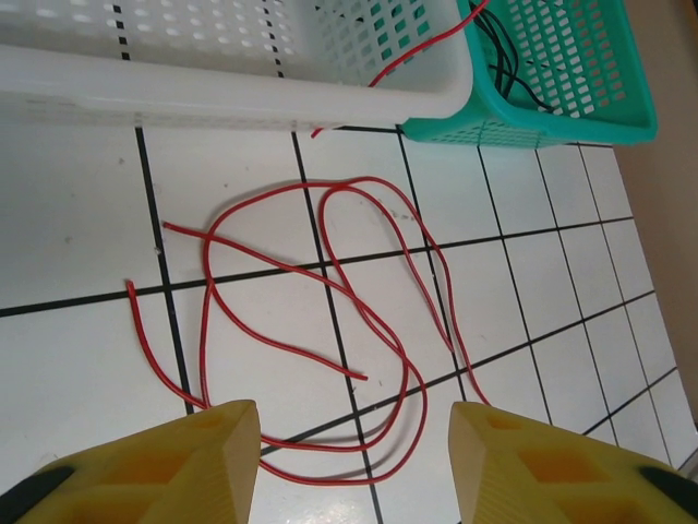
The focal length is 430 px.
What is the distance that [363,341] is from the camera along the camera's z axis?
0.29 meters

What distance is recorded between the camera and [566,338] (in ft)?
1.40

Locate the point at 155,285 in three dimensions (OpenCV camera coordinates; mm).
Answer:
(-102, 11, 229)

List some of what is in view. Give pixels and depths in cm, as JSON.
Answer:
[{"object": "bench", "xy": [88, 197], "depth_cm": 22.0}]

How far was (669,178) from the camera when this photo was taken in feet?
1.95

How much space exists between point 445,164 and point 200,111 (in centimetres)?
26.5

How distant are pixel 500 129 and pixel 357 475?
26.1 cm

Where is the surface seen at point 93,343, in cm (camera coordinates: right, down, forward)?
(-12.3, 3.8, 20.8)

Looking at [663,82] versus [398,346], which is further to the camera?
[663,82]

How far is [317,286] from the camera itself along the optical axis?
28.4 centimetres

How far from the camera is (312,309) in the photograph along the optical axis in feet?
0.91

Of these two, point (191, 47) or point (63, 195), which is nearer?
point (63, 195)

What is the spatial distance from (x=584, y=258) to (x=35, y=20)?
20.11 inches

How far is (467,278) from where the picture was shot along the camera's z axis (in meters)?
0.36

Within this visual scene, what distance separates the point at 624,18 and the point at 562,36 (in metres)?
0.05

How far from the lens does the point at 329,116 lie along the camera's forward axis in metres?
0.19

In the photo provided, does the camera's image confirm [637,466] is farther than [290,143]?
No

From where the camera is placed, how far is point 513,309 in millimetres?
390
